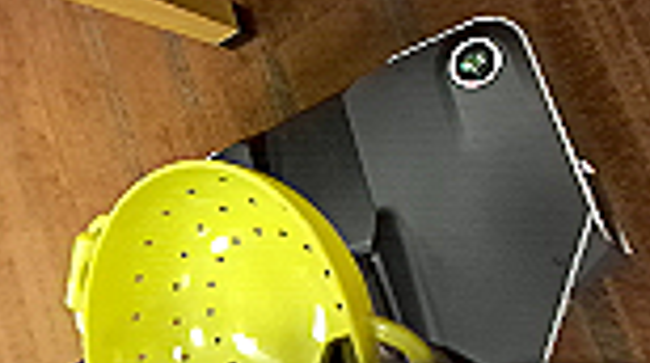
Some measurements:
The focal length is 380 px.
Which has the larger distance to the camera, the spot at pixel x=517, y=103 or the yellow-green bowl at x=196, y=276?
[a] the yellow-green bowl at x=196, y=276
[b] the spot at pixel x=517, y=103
[b]
